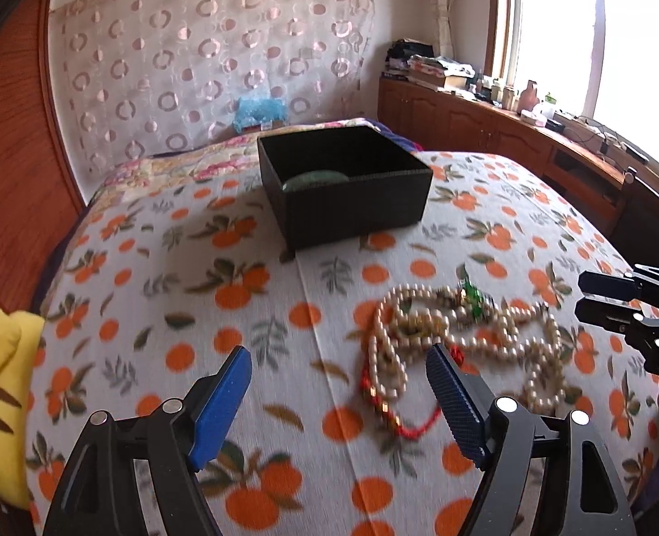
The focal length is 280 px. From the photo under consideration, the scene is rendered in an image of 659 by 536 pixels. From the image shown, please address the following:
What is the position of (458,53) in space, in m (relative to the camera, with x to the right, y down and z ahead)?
(0.948, -1.621, 1.488)

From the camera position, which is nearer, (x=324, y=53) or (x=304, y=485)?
(x=304, y=485)

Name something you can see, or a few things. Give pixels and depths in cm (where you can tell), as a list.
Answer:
- bedspread (157, 284): 19.8 cm
- cushion (1, 403)
- box (344, 183): 19.3 cm

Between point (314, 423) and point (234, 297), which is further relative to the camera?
point (234, 297)

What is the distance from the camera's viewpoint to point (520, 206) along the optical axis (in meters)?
0.29

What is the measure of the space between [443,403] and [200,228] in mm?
247

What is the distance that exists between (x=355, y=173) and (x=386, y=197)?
4.49 inches

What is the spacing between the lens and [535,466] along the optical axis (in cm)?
9.9

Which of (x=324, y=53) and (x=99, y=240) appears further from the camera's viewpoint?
(x=324, y=53)

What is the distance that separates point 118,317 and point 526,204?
46.0 cm

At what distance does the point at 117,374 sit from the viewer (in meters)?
0.14

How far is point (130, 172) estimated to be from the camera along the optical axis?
1.00 meters

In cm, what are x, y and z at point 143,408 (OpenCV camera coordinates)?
(-11.4, 8.4, 12.7)

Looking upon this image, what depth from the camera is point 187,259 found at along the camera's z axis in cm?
21.8

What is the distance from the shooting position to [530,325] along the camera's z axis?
171mm

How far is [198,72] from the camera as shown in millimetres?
1409

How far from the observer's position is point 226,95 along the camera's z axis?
161.9 cm

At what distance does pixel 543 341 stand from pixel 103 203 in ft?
4.20
